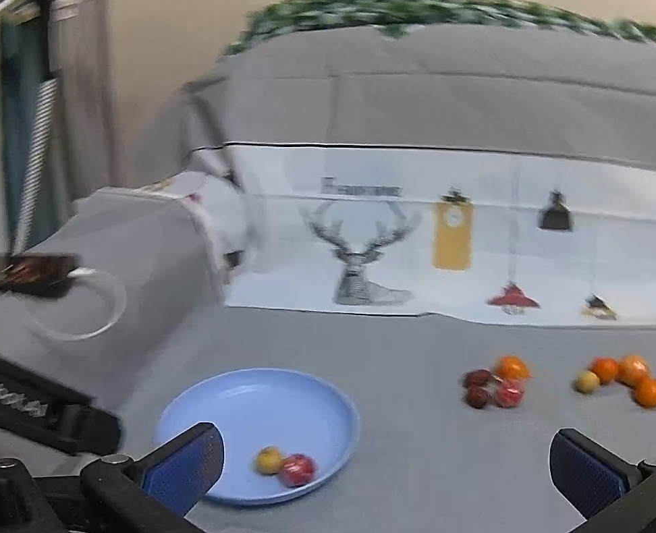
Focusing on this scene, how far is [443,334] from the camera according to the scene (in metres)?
0.68

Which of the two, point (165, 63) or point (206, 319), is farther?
point (165, 63)

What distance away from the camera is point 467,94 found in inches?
30.95

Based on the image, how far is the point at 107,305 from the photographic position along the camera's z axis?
523 mm

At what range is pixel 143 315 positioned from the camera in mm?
585

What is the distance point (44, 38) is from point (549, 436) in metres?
1.04

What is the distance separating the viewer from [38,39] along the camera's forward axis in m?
0.86

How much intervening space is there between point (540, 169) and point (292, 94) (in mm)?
445

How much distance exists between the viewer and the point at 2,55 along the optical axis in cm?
90.8

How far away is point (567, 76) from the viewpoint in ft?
2.41

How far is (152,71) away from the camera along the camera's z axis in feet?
3.71

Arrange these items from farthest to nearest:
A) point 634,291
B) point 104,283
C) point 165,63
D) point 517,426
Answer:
point 165,63
point 634,291
point 104,283
point 517,426

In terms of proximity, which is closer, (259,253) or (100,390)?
(100,390)

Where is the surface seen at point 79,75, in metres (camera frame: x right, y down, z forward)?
(-0.589, -0.454, 1.024)

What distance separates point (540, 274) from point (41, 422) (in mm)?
766

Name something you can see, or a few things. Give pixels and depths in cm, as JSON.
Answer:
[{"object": "small yellow fruit", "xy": [269, 459], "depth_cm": 43.6}, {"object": "light blue plate", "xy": [284, 391], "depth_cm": 55.3}]

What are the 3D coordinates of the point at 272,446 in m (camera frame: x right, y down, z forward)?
(-0.054, 0.167, 0.449)

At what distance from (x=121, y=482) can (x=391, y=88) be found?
82.8 centimetres
